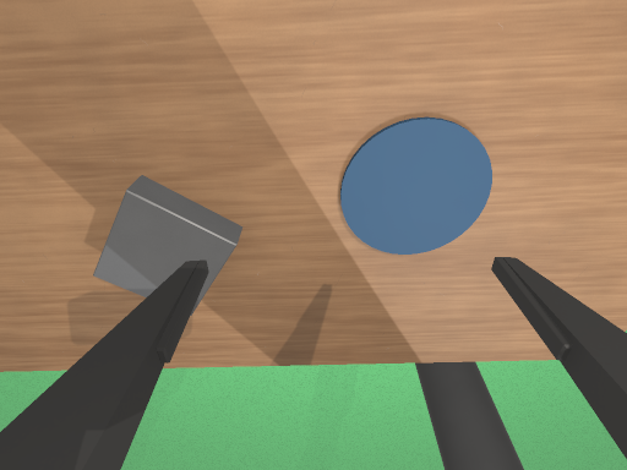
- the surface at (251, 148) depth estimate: 0.205 metres.
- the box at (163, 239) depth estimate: 0.213 metres.
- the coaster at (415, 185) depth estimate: 0.213 metres.
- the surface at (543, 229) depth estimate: 0.235 metres.
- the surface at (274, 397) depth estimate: 1.845 metres.
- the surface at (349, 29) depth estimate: 0.172 metres.
